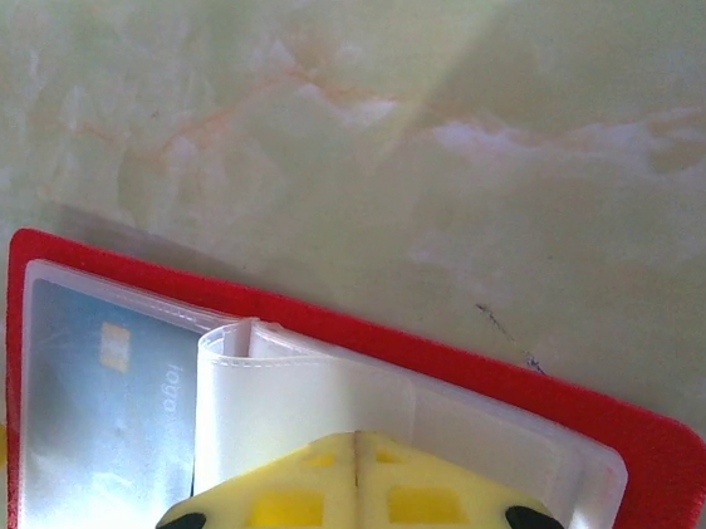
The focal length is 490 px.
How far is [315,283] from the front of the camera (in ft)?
0.339

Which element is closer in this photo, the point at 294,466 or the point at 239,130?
the point at 294,466

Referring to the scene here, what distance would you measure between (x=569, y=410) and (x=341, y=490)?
0.135ft

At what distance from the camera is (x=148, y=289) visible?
11.3 centimetres

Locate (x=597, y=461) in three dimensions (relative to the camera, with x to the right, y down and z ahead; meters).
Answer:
(0.040, 0.032, 0.080)

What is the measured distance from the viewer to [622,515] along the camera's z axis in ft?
0.265

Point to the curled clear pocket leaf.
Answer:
[305, 397]

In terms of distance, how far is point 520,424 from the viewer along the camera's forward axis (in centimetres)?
8.4

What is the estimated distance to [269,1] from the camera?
10.1 cm

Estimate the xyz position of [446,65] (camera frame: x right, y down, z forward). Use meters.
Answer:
(0.017, -0.035, 0.087)

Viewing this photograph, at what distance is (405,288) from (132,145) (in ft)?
0.258

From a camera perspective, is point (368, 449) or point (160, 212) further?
point (160, 212)

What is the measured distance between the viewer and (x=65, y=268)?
118 mm

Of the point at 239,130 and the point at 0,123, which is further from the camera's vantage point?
the point at 0,123

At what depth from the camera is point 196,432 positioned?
0.355 feet

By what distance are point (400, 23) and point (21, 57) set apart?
11.3cm

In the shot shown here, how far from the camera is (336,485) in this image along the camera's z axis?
0.071 m

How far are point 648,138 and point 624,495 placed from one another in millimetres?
58
